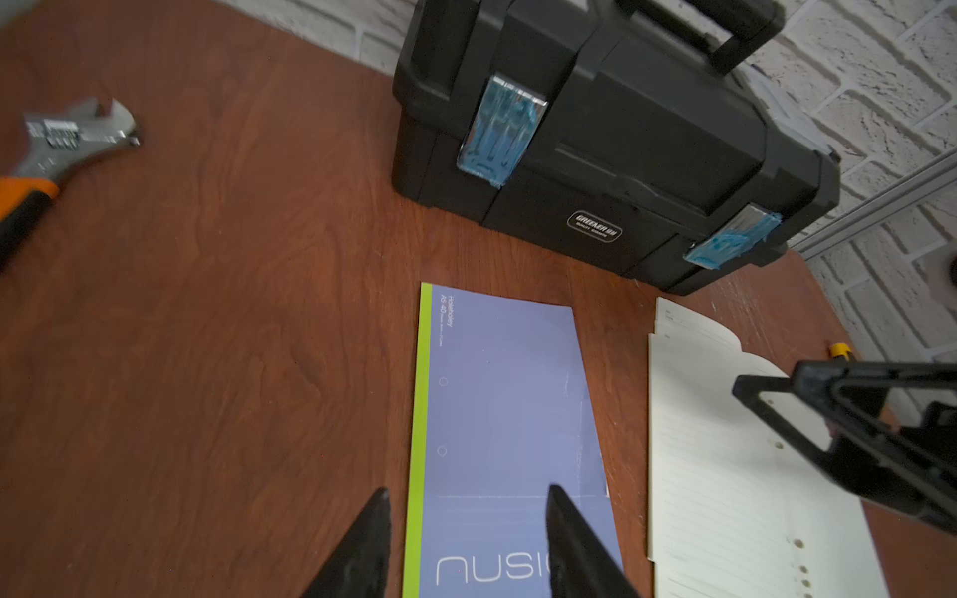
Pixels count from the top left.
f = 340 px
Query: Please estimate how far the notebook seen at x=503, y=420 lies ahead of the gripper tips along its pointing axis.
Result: 0.139 metres.
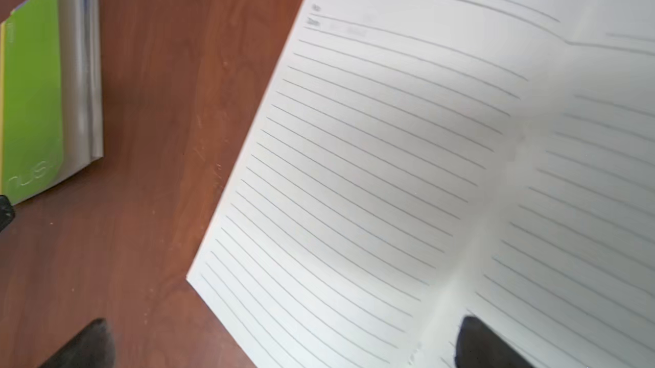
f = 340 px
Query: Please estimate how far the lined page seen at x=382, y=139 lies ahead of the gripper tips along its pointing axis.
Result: 0.098 metres.
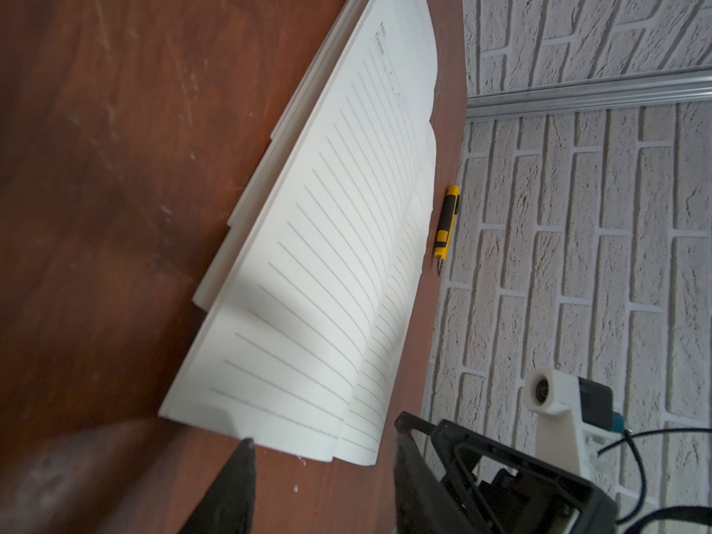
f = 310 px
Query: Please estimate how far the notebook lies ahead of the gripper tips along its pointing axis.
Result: 0.052 metres.
